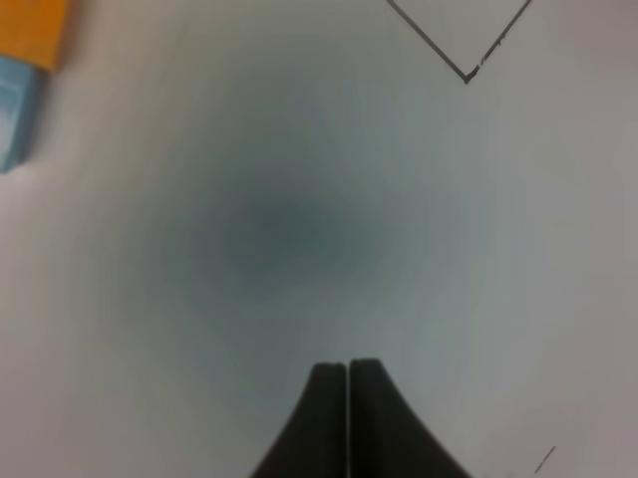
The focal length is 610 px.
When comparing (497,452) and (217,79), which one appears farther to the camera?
(497,452)

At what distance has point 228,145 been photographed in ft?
0.854

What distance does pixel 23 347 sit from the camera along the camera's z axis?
249mm

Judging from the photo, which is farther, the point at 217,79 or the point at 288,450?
the point at 217,79

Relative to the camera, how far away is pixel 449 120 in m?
0.294

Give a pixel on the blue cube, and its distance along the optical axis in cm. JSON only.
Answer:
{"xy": [15, 111], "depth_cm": 22.6}

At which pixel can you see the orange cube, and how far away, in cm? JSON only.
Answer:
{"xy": [30, 30], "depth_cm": 20.8}

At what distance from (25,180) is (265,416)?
0.489 feet

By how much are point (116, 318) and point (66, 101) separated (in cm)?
9.0

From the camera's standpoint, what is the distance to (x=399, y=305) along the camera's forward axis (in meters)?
0.305

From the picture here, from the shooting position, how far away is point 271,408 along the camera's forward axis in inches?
11.48

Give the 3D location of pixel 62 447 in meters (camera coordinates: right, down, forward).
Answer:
(-0.111, 0.089, 0.262)

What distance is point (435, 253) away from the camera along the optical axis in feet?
1.004

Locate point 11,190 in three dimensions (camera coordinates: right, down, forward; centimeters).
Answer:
(-12.0, -1.9, 23.7)

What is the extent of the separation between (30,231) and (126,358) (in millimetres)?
66

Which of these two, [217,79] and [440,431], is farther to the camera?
[440,431]

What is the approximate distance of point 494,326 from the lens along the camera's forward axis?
327mm

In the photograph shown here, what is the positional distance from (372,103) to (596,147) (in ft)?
0.438

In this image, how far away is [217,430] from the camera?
0.933ft
